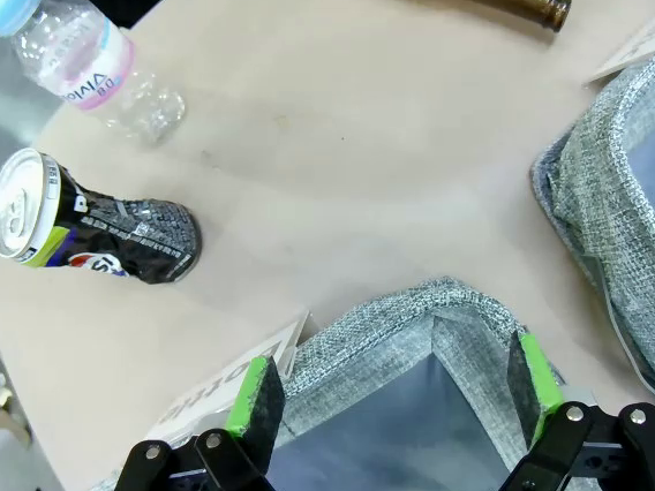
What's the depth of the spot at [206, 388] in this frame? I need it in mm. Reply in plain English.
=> The spot at [206, 388] is at a depth of 240 millimetres.
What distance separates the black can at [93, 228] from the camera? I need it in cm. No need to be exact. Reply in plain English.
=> The camera is separated from the black can at [93, 228] by 19 centimetres.
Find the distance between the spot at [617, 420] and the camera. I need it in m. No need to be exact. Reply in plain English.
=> The spot at [617, 420] appears at a camera distance of 0.08 metres.
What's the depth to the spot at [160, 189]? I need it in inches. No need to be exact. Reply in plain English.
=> Seen from the camera, the spot at [160, 189] lies at a depth of 11 inches.
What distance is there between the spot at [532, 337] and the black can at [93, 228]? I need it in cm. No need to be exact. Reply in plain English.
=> distance from the spot at [532, 337] to the black can at [93, 228] is roughly 20 centimetres
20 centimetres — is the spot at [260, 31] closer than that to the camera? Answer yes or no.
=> no
